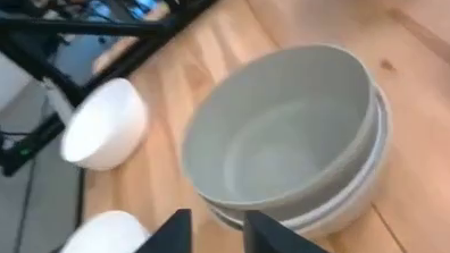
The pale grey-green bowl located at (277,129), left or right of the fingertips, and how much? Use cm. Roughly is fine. Just about 8 cm right.
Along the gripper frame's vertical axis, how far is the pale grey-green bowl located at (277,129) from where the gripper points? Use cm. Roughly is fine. Shift 5 cm down.
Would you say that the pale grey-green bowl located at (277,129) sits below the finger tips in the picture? No.
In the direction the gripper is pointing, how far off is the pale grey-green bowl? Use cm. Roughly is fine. 27 cm forward.
